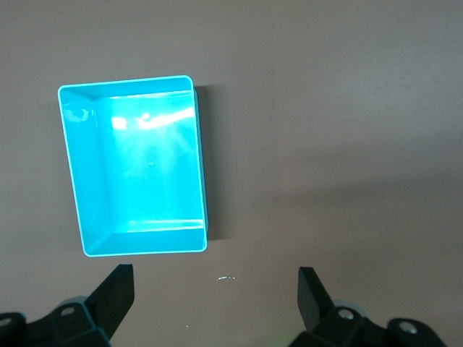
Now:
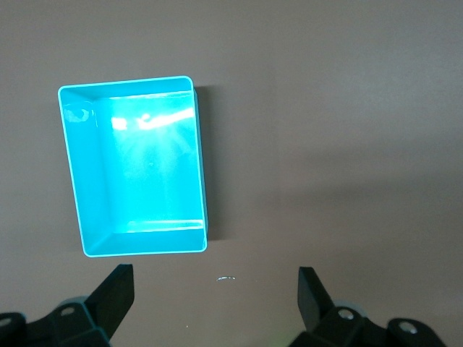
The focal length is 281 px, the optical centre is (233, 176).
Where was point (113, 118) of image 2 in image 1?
[113, 118]
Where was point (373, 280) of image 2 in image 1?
[373, 279]
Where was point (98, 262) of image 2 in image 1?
[97, 261]
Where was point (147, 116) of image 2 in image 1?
[147, 116]
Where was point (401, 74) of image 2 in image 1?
[402, 73]
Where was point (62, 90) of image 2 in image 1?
[62, 89]
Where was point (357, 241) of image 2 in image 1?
[357, 240]
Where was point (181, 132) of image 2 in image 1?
[181, 132]
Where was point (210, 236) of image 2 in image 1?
[210, 235]
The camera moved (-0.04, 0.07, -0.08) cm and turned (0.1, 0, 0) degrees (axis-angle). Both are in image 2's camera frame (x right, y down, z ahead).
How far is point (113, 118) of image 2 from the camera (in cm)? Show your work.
Match in image 1: (113, 118)
Lens distortion: small
With the camera's turn undone = (113, 118) rotated by (-0.1, 0, 0) degrees = (113, 119)
Shift in y = 119 − 118 = 1 px, too small to triangulate
Depth by eye ≈ 58.9 cm
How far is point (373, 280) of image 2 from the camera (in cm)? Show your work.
Match in image 1: (373, 279)
Lens distortion: small
With the camera's turn undone = (373, 279) rotated by (-0.1, 0, 0) degrees = (373, 280)
Shift in x = 373 − 373 = 0 px, too small to triangulate
Depth by eye ≈ 64.4 cm
